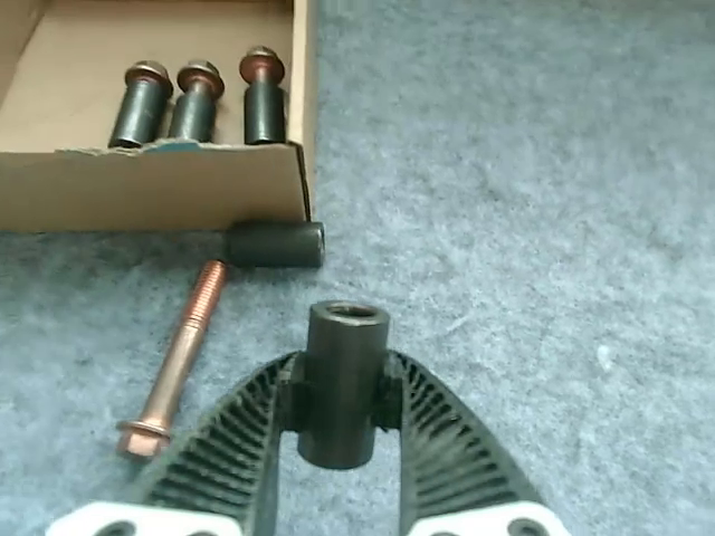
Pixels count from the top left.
How far back from point column 288, row 298 is point column 55, row 124 along the optical axis? I need it in cm.

3.7 centimeters farther.

Find the depth of the black sleeve at column 341, row 370. I need it in cm.

Around 10.9 centimeters.

I want to know how far point column 385, row 150 is from the camera. I need it in cm.

Somewhere near 23.2 centimeters.

